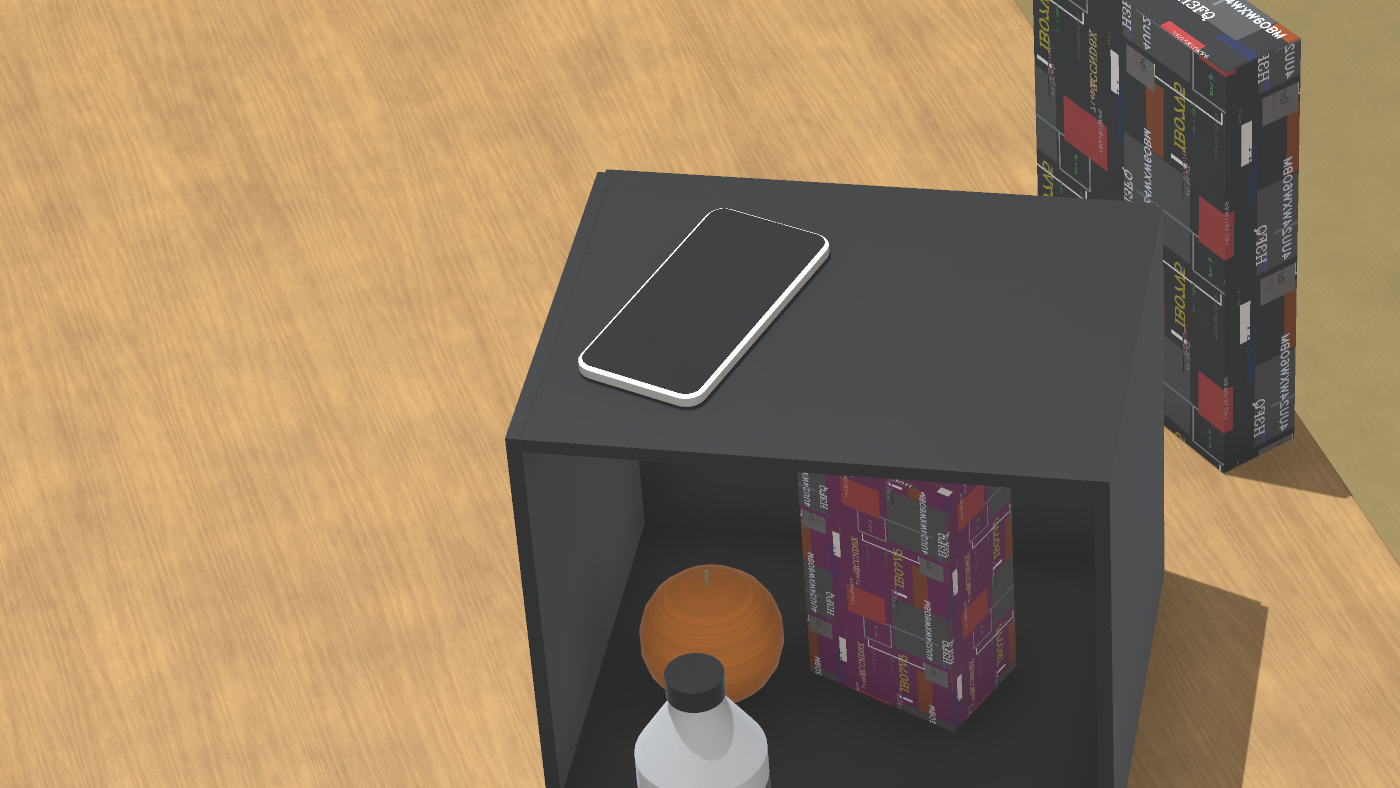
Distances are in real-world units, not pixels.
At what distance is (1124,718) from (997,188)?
54.9cm

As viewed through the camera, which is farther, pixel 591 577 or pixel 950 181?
pixel 950 181

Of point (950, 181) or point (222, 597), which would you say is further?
point (950, 181)

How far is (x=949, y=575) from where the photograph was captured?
2.478 metres

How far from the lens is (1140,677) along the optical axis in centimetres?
254.9

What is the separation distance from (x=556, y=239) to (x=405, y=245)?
9.3 centimetres

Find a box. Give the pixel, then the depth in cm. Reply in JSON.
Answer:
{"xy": [909, 590], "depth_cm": 250.1}

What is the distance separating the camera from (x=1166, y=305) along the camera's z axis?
2689 millimetres

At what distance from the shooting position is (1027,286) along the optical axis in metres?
2.445

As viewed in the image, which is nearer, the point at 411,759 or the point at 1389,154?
the point at 411,759

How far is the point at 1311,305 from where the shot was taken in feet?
14.309

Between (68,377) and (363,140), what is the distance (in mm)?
281

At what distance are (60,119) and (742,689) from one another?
0.753 meters

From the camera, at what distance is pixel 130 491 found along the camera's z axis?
2762 mm

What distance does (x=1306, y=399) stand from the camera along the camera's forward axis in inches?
167.56

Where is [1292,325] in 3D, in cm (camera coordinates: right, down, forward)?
(33.3, -3.8, 267.7)

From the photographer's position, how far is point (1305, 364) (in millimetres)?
4295

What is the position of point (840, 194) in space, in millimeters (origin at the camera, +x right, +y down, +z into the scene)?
(74, -105, 2517)
